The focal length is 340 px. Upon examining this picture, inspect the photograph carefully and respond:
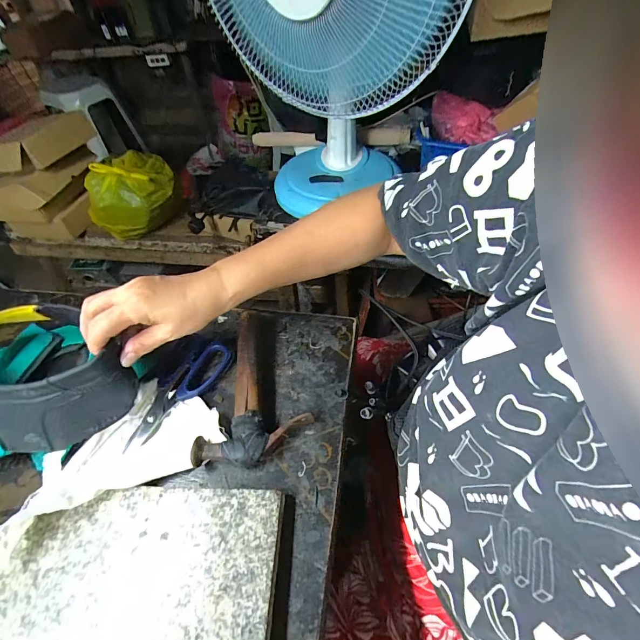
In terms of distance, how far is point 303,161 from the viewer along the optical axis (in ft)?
2.586

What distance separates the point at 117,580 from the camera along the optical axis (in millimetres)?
282

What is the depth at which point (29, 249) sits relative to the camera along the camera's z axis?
1.177m

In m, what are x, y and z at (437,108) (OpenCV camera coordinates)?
(0.225, -0.406, 0.661)

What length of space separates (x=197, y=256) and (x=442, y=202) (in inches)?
35.18

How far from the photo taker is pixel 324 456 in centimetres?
34.6

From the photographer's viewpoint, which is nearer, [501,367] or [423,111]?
[501,367]

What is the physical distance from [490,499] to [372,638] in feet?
0.902

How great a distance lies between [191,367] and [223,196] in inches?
24.53

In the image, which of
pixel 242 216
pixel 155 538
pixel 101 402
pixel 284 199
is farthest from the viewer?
pixel 242 216

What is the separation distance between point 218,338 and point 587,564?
0.389 m

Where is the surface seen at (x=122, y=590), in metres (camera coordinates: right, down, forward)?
(-0.159, 0.218, 0.277)

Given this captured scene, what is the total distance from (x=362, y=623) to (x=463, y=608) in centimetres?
20.9

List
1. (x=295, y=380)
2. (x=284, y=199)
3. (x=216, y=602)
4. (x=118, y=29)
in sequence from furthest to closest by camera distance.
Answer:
(x=118, y=29)
(x=284, y=199)
(x=295, y=380)
(x=216, y=602)

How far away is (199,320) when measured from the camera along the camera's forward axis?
0.336 metres

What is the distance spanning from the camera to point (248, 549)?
28.7 cm

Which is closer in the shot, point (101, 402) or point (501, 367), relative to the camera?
point (501, 367)

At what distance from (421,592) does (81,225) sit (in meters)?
1.242

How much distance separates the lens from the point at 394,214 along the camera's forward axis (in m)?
0.345

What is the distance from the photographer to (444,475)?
0.296 m

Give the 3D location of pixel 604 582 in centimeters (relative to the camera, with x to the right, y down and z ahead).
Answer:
(14.5, 13.4, 17.5)

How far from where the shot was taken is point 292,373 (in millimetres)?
407

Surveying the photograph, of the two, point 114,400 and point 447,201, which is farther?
point 114,400
